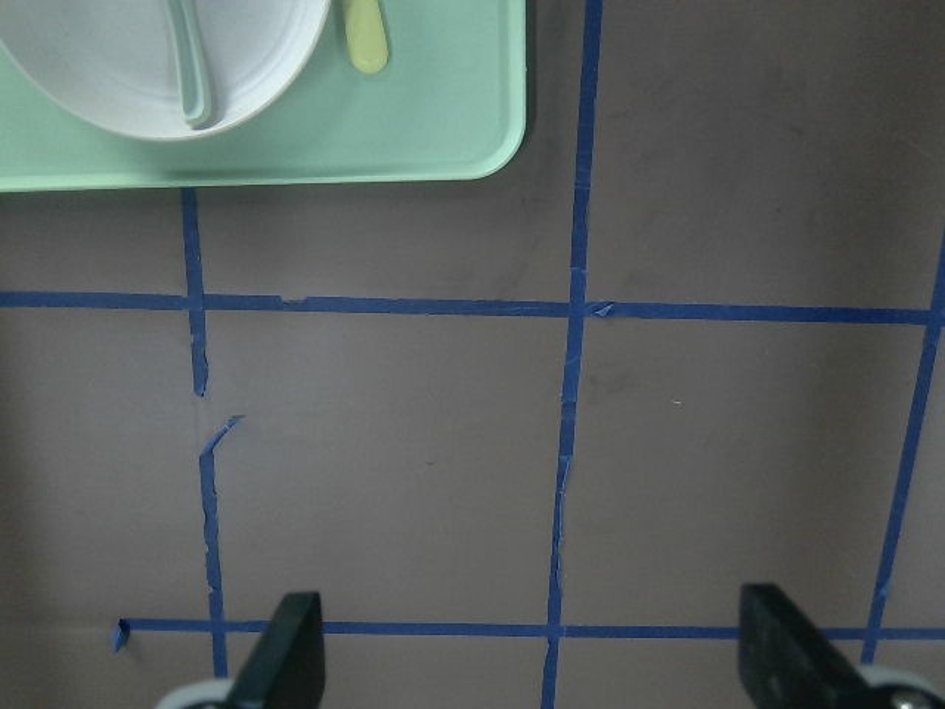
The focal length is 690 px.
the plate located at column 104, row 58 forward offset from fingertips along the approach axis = 25 cm.
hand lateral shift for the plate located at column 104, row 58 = 23 cm left.
